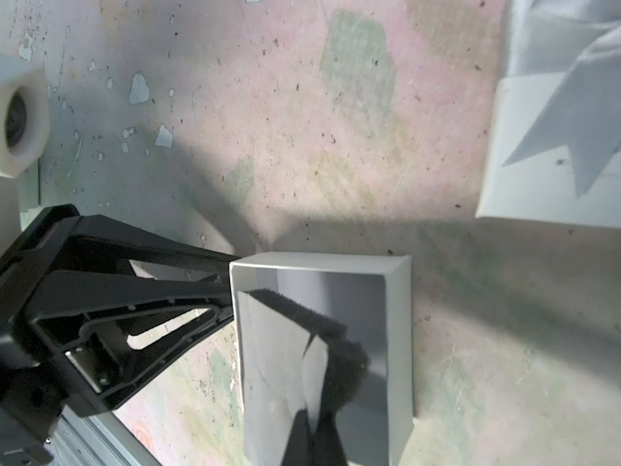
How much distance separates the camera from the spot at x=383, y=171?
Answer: Somewhere near 5.5 in.
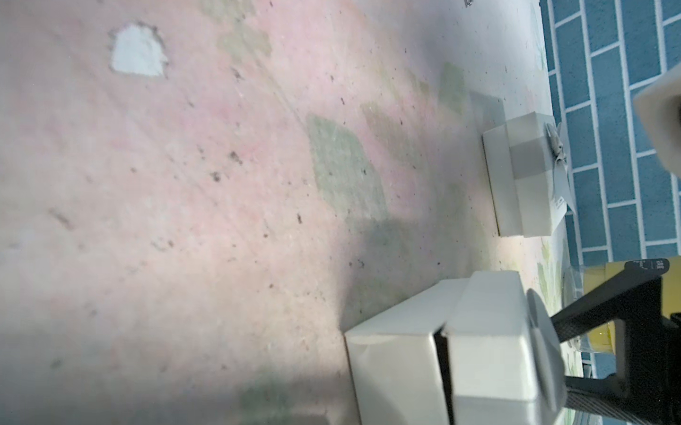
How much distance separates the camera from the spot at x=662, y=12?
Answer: Somewhere near 16.7 in.
